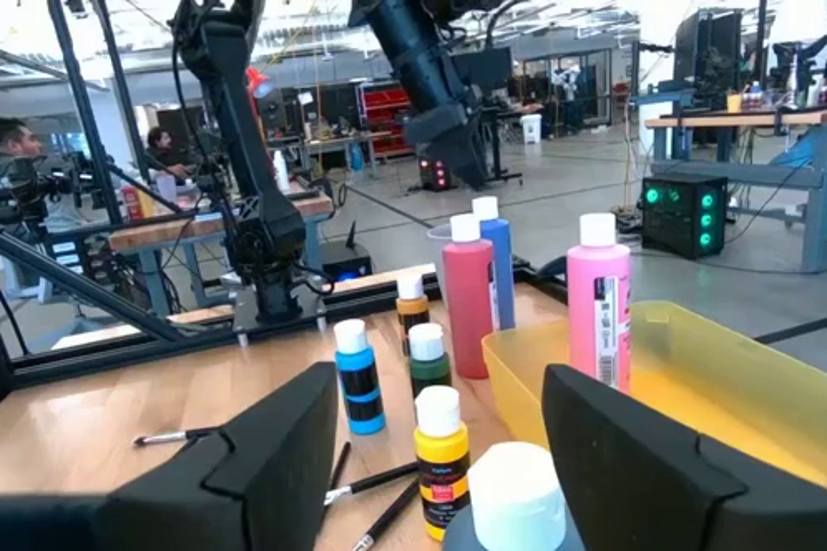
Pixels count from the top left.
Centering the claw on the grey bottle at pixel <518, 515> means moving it 24 millimeters to the right and 54 millimeters down.
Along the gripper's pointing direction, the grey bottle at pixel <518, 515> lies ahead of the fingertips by 23 millimeters.
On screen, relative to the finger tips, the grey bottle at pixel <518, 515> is lower.
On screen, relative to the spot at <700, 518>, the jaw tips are higher.
